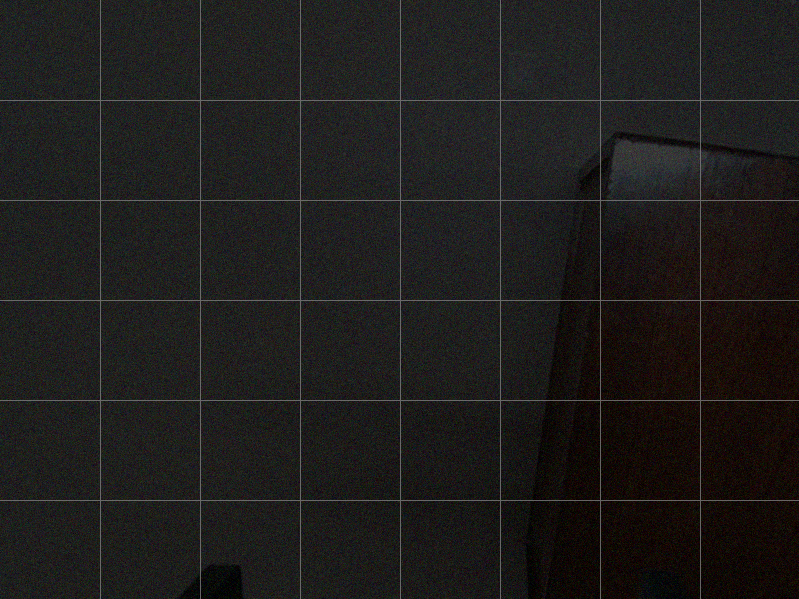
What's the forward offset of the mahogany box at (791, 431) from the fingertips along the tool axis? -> 0.220 meters.
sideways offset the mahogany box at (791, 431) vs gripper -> 0.186 meters to the right.
